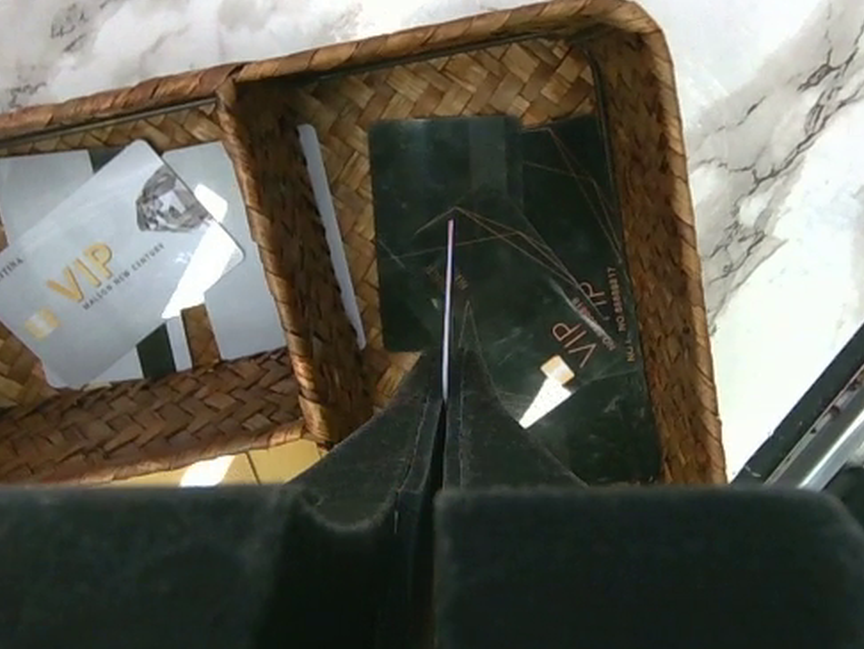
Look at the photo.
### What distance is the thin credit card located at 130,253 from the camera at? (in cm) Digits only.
24.7

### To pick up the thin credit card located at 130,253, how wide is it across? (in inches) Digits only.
2.1

